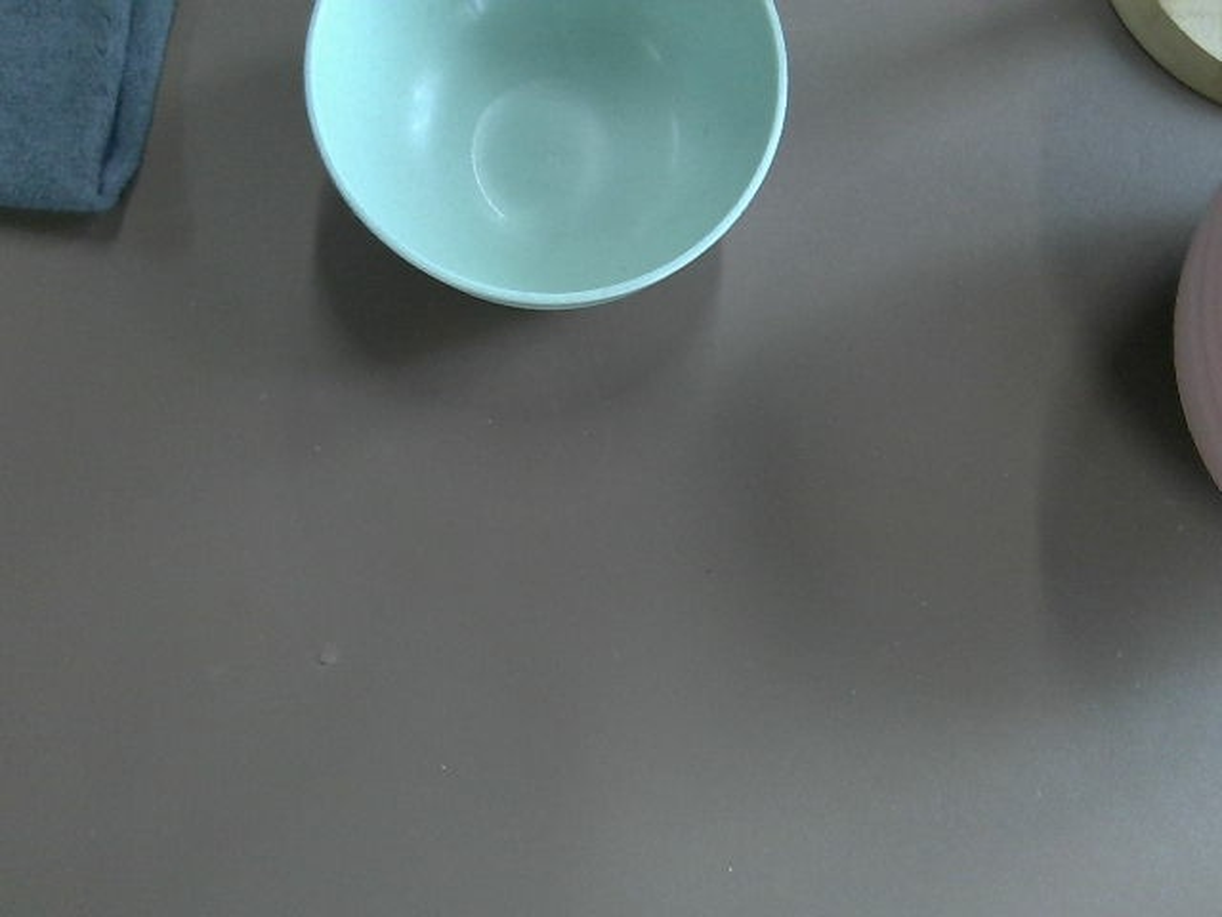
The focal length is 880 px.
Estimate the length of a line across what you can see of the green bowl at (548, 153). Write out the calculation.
True size ≈ 12.4 cm
Edges: (321, 154), (774, 154)
Size in the image = 774 - 321 = 453 px
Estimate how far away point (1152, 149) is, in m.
0.313
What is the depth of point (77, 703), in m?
0.275
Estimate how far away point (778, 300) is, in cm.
30.1
